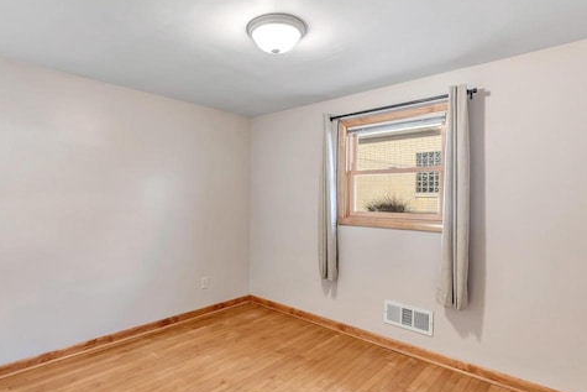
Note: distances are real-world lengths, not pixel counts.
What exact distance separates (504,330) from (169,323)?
9.63ft

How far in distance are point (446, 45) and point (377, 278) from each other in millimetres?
1993

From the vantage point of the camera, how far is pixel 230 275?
13.6 feet

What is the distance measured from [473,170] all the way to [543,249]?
2.29ft

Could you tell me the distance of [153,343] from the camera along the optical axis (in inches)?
122

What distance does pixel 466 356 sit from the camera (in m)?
2.80

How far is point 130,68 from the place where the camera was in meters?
2.70

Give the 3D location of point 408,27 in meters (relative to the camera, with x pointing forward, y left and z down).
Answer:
(2.15, -0.68, -1.00)

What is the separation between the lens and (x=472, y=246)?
9.09 feet

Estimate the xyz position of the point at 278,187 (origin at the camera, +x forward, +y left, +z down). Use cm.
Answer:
(409, 18, -10)

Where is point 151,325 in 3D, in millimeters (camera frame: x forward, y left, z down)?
(3366, 1396, 1270)

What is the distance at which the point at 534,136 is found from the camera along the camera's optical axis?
253 cm

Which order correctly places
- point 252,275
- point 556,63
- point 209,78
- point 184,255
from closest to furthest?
point 556,63 → point 209,78 → point 184,255 → point 252,275

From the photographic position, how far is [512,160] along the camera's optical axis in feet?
8.58

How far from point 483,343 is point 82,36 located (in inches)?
138

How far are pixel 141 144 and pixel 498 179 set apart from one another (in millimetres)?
3029

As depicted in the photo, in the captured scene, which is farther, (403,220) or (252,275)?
(252,275)

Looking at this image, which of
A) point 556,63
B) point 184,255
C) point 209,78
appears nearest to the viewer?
point 556,63

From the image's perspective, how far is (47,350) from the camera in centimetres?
268

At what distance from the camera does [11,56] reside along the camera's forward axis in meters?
2.42

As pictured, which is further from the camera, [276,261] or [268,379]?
[276,261]

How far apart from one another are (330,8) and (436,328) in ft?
8.26
